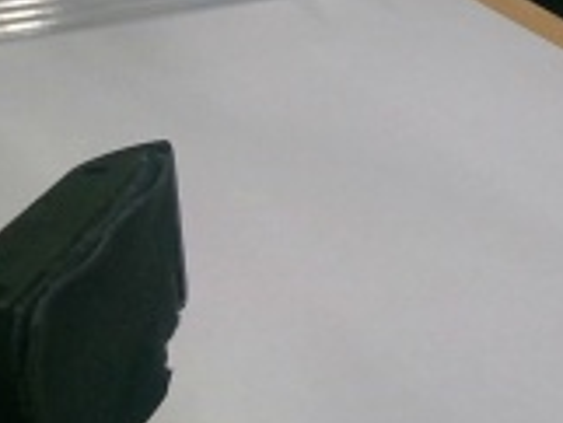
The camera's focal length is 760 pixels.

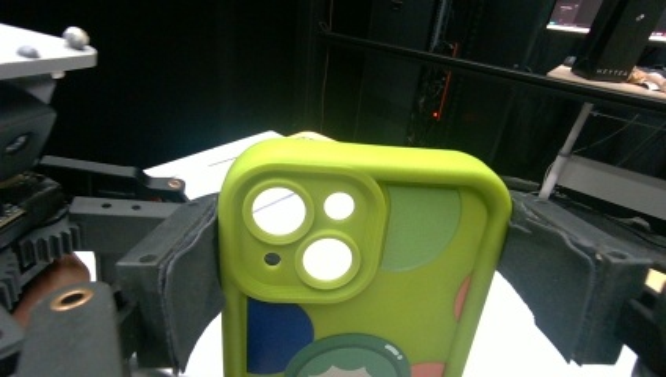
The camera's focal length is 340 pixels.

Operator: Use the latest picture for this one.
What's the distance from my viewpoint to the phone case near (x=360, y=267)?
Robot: It's roughly 0.086 m from the lens.
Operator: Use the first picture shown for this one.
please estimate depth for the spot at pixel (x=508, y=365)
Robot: It's 0.247 m away.
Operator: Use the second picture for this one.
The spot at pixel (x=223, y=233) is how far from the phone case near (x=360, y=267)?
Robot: roughly 0.034 m
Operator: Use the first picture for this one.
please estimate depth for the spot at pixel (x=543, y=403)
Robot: I'd say 0.237 m.
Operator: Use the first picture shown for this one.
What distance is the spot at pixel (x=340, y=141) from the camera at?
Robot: The depth is 0.327 m.
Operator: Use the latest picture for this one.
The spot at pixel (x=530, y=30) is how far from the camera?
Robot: Its depth is about 1.330 m.
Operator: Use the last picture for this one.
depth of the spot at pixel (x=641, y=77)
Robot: It's roughly 0.995 m from the lens.
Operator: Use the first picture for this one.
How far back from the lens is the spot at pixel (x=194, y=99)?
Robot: It's about 0.331 m away.
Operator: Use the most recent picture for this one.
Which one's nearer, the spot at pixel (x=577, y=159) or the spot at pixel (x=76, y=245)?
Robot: The spot at pixel (x=76, y=245), it seems.
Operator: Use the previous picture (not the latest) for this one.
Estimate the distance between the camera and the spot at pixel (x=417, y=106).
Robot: It's about 0.362 m away.
